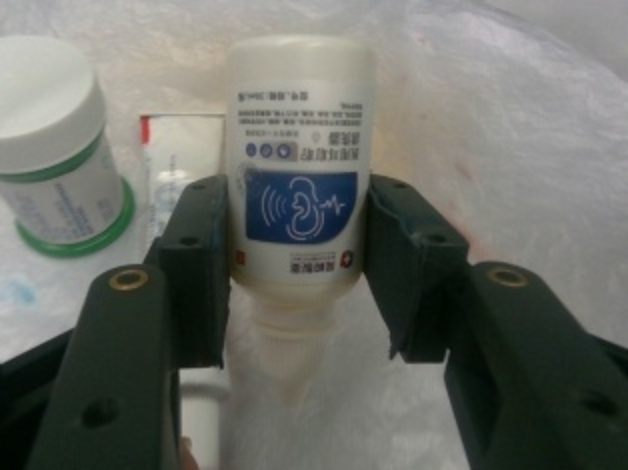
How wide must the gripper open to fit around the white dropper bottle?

2.9 cm

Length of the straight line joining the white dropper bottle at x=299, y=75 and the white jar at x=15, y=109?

7.0 cm

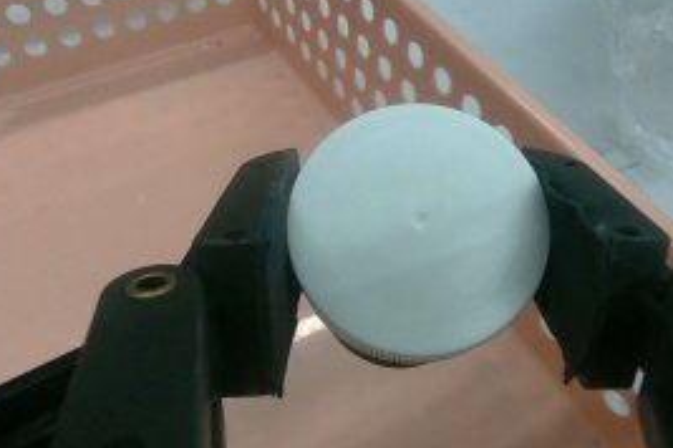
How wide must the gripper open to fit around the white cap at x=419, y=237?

3.9 cm

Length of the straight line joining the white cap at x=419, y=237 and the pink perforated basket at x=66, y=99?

23.9 cm

